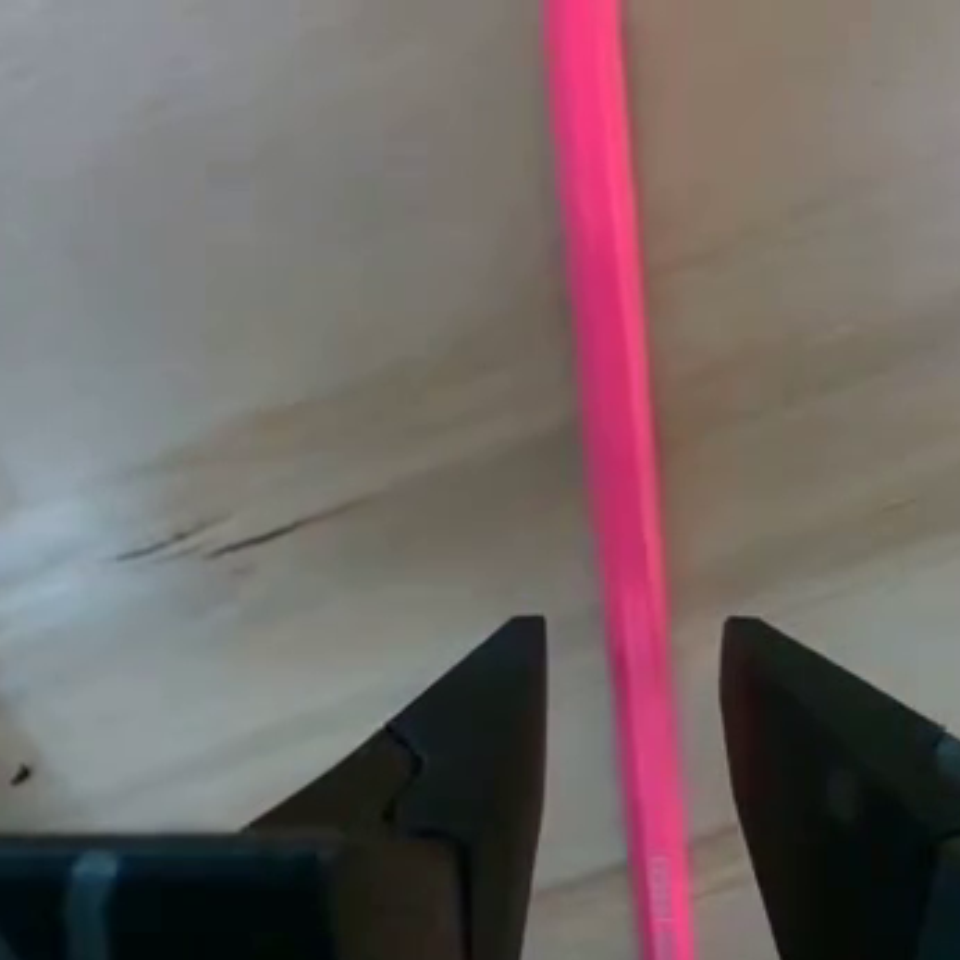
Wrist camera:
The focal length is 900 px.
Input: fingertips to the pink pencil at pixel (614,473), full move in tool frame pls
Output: left: 0.2 inches, up: 0.9 inches, forward: 0.3 inches
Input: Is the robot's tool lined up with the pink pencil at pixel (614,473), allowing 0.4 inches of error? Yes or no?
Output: no
